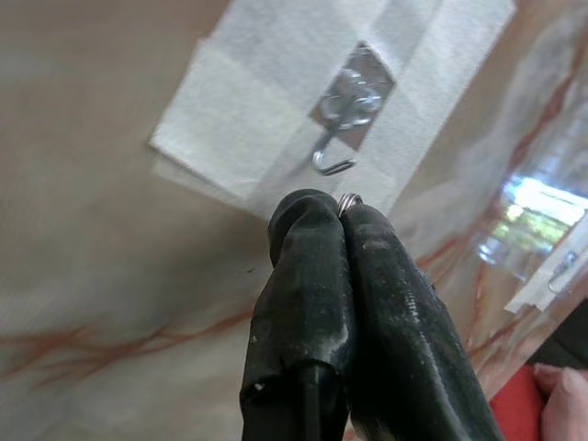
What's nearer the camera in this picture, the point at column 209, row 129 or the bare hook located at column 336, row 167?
The point at column 209, row 129.

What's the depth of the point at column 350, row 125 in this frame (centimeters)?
About 11.6 cm.

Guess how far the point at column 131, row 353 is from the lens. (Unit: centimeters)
About 11.9 cm.

